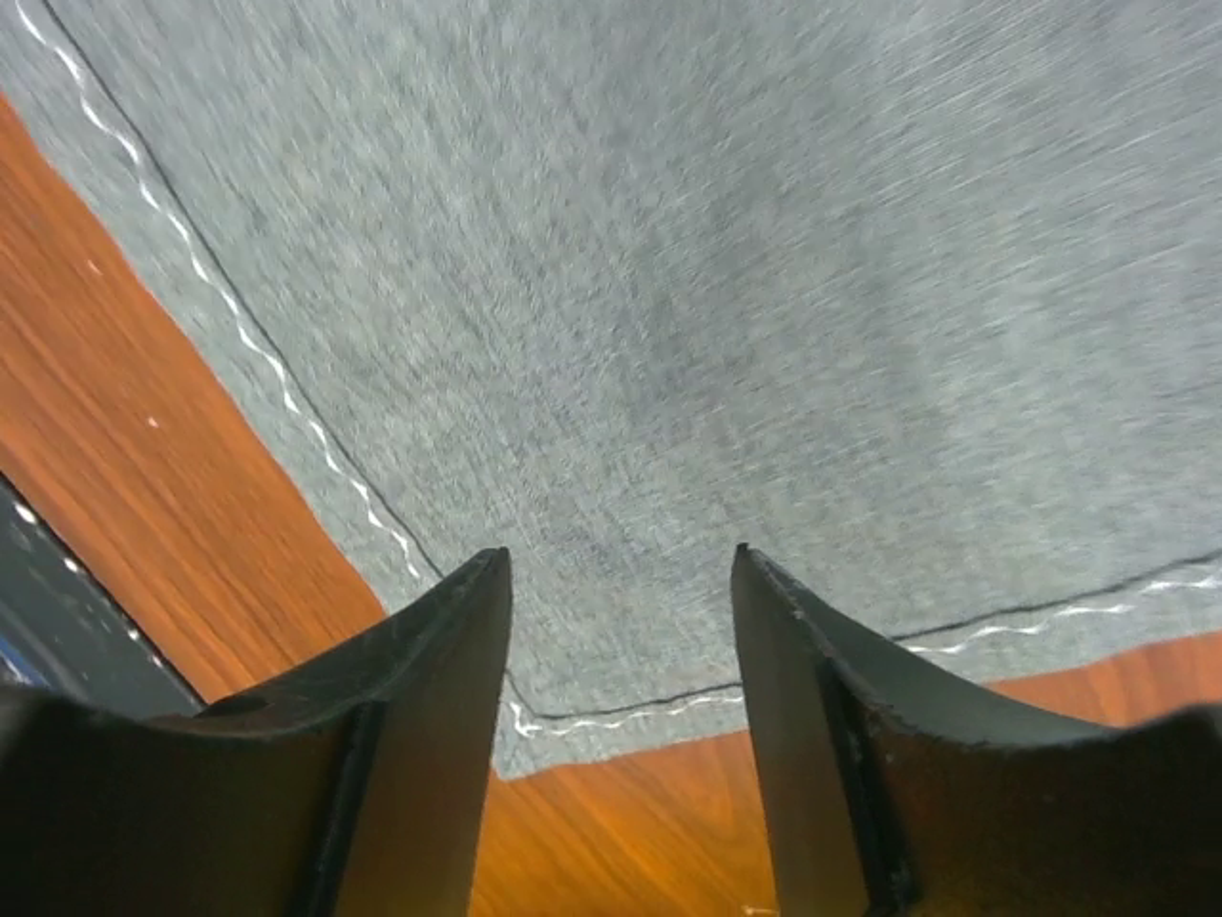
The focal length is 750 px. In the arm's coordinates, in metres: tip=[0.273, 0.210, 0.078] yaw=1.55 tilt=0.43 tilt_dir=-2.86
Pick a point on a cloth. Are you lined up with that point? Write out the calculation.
Cloth: pixel (617, 291)
Going straight down, the gripper lands at: (654, 425)
Gap right in the image ~ -0.010 m
Gap up in the image ~ 0.038 m
Image right, in the arm's axes = (cos(yaw), sin(yaw)) = (cos(1.55), sin(1.55)) = (0.021, 1.000)
Image up, in the arm's axes = (-sin(yaw), cos(yaw)) = (-1.000, 0.021)
Move = gap right * image right + gap up * image up = -0.010 * (0.021, 1.000) + 0.038 * (-1.000, 0.021) = (-0.038, -0.009) m
New position = tip + move = (0.273, 0.210) + (-0.038, -0.009) = (0.235, 0.201) m
Distance to move = sqrt((-0.038)**2 + (-0.009)**2) = 0.039 m
Lined up (within 0.02 m)? 0.039 >= 0.02, so no
